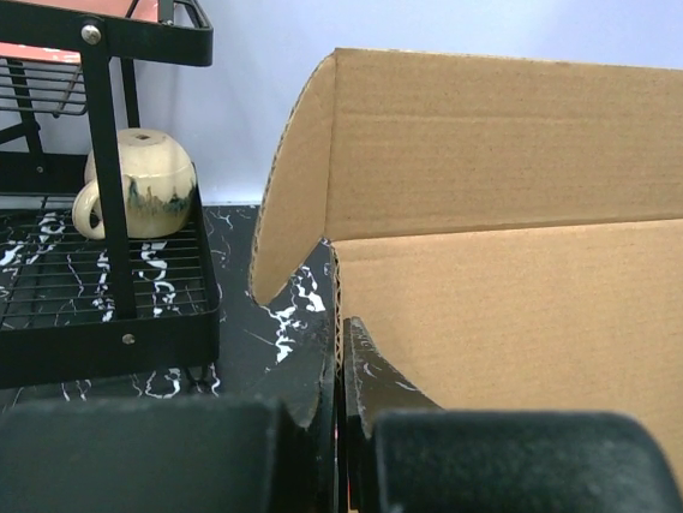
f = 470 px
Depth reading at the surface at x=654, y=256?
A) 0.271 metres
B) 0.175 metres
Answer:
B) 0.175 metres
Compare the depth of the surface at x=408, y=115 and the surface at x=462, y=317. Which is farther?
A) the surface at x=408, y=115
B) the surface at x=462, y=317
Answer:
B) the surface at x=462, y=317
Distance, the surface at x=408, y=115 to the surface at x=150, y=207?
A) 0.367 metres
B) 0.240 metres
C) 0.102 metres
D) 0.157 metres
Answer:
A) 0.367 metres
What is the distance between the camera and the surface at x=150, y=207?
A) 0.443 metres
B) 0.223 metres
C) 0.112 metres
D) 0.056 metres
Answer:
A) 0.443 metres
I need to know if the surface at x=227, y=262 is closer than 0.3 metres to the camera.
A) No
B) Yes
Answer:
A) No
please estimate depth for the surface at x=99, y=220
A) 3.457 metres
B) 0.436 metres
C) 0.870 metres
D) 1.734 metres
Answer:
B) 0.436 metres
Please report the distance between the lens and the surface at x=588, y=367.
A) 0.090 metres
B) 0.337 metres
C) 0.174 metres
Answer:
C) 0.174 metres
